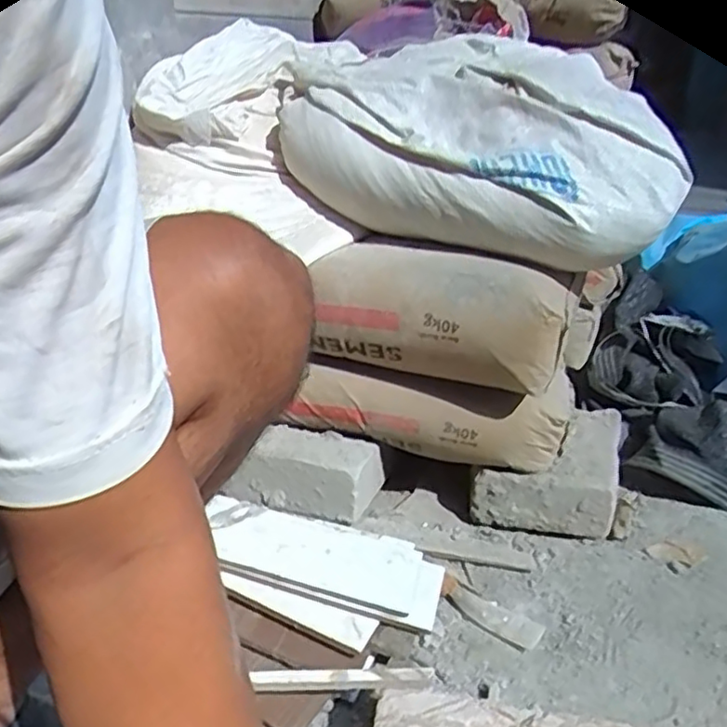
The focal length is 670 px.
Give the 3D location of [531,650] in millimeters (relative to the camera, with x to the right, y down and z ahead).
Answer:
(167, 286, 670)

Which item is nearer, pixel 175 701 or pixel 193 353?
pixel 175 701

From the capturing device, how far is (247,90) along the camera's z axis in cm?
93.2

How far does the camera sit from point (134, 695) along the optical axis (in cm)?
28.7

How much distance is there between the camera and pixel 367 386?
78.1 cm

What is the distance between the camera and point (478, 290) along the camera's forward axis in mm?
704

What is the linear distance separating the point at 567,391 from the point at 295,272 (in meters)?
0.562

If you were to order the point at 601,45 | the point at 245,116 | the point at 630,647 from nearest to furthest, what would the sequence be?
the point at 630,647
the point at 245,116
the point at 601,45

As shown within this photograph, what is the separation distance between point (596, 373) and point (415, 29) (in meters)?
0.643

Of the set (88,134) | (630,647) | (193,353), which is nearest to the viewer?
(88,134)

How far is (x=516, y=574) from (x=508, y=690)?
0.150 metres

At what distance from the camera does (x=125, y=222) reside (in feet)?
0.872

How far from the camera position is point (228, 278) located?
361 millimetres

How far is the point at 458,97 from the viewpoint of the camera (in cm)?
78.7

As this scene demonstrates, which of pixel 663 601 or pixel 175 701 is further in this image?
pixel 663 601

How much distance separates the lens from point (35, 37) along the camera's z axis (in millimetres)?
210

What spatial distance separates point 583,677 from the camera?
0.645 metres

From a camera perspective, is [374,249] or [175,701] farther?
[374,249]

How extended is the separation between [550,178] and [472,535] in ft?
1.366

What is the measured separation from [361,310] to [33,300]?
20.59 inches

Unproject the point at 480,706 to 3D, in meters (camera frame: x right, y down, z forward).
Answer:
(0.092, 0.271, 0.531)

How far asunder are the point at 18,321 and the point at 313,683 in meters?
0.437

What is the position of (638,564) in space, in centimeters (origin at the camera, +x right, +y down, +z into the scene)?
(31.9, 23.4, 78.1)
